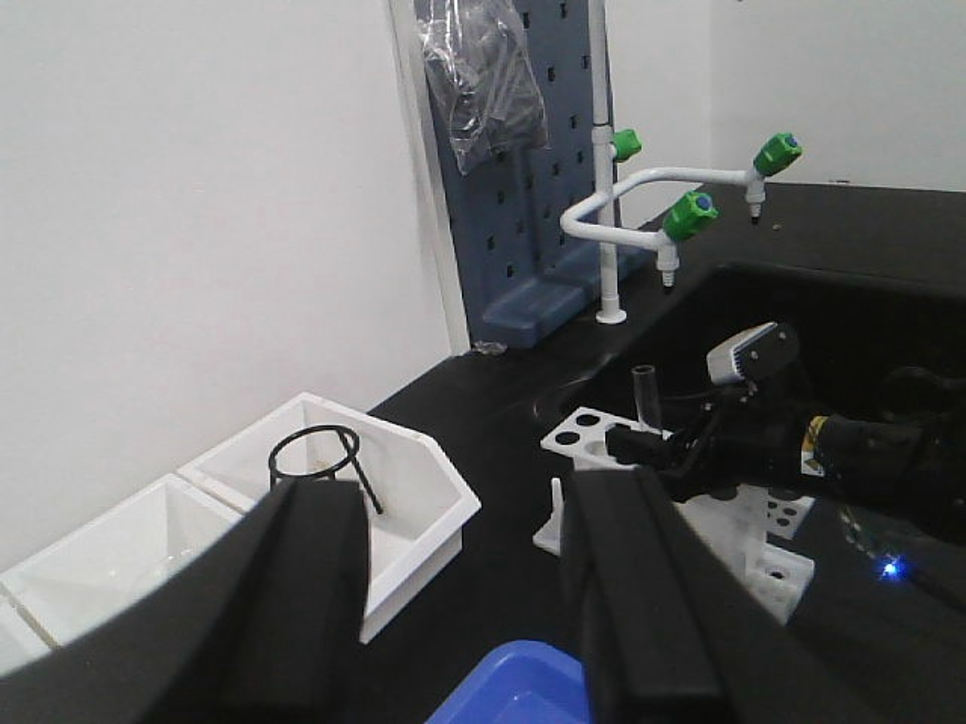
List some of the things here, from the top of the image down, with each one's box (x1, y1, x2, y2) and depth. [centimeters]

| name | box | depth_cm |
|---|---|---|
| clear plastic bag | [420, 0, 548, 175] | 88.8 |
| dark blue perforated panel | [436, 0, 599, 347] | 111.4 |
| white plastic bin | [178, 394, 480, 643] | 71.0 |
| white plastic bin | [0, 475, 240, 646] | 64.8 |
| blue plastic bin | [427, 641, 592, 724] | 55.8 |

